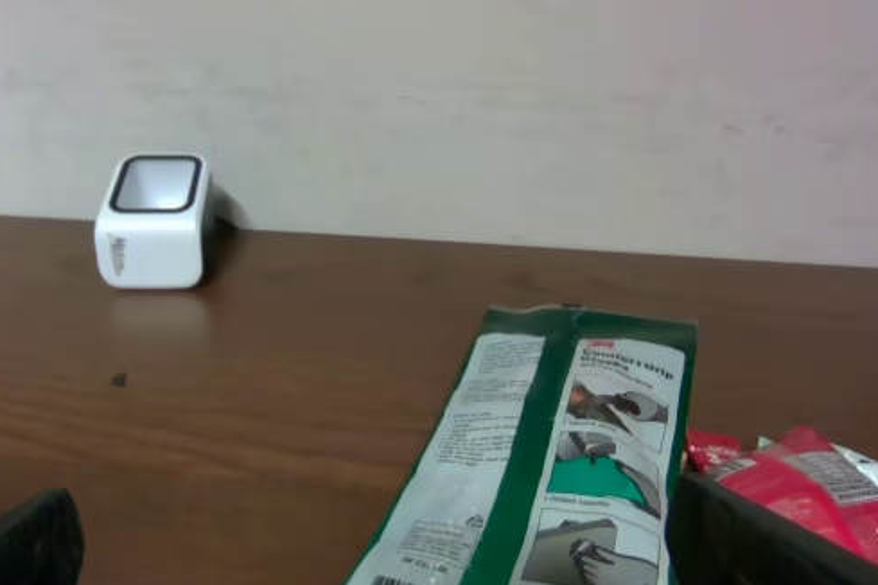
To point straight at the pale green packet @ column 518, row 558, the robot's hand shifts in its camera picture down.
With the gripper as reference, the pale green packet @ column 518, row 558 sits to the right.
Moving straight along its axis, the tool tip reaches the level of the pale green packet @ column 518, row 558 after 4.4 in.
